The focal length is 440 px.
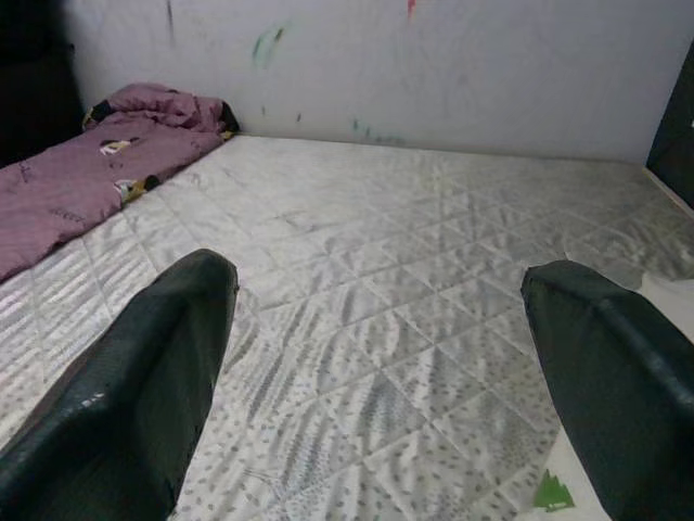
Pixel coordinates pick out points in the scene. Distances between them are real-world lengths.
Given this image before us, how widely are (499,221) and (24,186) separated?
1.107 m

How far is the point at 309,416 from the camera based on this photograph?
53.4cm

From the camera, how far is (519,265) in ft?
2.661

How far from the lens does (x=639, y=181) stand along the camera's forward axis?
3.661ft

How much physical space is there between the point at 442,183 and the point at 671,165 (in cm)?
55.7

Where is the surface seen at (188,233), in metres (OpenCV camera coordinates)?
(-0.325, -0.051, 0.905)

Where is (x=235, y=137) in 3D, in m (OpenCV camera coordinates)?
(-0.358, -0.392, 1.428)

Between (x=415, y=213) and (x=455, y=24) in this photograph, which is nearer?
(x=415, y=213)

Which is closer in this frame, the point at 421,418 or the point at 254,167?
the point at 421,418

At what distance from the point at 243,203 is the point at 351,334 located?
1.661 feet

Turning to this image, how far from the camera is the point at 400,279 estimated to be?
2.531 feet

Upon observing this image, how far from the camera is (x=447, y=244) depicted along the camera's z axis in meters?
0.872

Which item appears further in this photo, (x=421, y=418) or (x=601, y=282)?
(x=421, y=418)

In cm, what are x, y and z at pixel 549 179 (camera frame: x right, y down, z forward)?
(52.4, -20.5, 114.0)

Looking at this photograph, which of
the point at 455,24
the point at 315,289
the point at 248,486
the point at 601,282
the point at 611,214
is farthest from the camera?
the point at 455,24

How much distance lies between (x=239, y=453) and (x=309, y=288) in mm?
311

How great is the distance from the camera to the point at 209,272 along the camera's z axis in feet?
0.290

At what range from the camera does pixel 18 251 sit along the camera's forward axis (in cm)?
82.1

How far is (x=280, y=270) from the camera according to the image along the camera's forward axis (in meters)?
0.792

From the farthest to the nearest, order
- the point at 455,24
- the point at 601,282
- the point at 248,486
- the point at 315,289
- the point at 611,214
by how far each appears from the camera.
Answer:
the point at 455,24, the point at 611,214, the point at 315,289, the point at 248,486, the point at 601,282

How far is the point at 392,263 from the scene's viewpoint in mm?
814

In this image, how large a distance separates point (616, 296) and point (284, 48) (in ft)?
4.617

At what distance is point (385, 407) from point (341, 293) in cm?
23.6
